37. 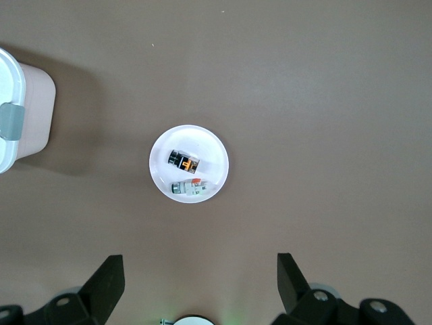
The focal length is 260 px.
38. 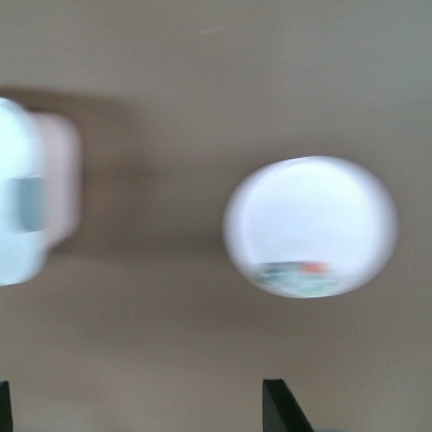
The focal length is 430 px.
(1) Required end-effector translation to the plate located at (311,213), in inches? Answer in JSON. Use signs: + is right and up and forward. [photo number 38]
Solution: {"right_in": 7.8, "up_in": 1.5, "forward_in": 15.0}
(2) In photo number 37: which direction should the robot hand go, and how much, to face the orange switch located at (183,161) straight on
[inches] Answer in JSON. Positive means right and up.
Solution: {"right_in": -2.4, "up_in": 0.5}
